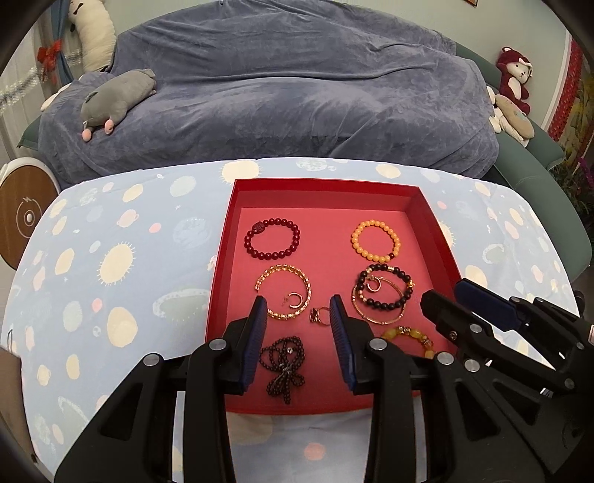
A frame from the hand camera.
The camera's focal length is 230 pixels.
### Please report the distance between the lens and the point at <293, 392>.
~16.9 centimeters

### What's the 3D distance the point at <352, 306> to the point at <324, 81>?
~100.4 centimeters

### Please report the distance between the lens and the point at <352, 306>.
~22.4 centimeters

